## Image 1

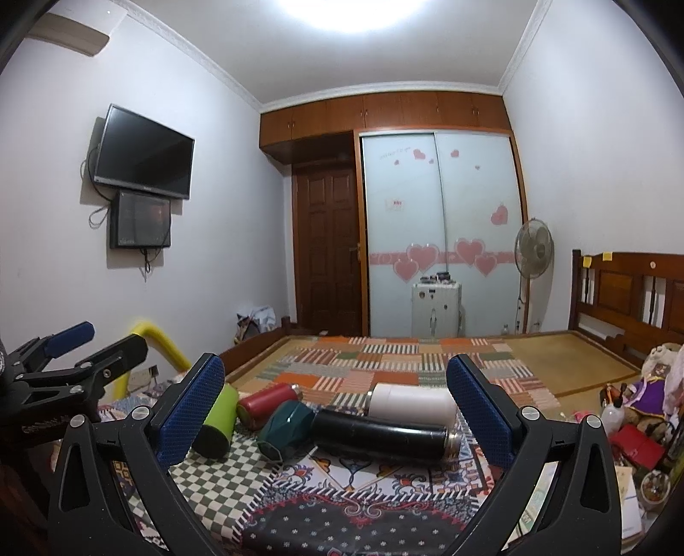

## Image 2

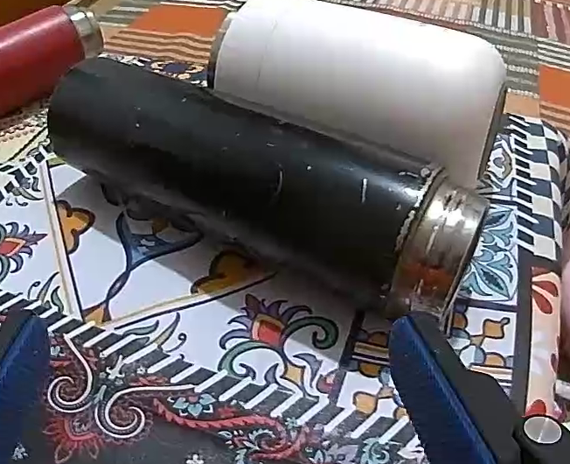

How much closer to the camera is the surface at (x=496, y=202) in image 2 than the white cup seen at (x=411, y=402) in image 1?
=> 3 inches
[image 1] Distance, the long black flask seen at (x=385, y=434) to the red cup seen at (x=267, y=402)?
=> Approx. 9 inches
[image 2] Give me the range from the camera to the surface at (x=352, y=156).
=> Approx. 8 inches
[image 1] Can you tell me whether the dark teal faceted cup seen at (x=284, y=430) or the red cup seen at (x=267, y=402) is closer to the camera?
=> The dark teal faceted cup
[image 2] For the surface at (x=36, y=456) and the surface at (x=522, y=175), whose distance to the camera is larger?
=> The surface at (x=522, y=175)
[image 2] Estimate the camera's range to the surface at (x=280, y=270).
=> Approx. 10 inches
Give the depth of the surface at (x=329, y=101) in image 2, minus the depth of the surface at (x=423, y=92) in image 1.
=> -69 inches
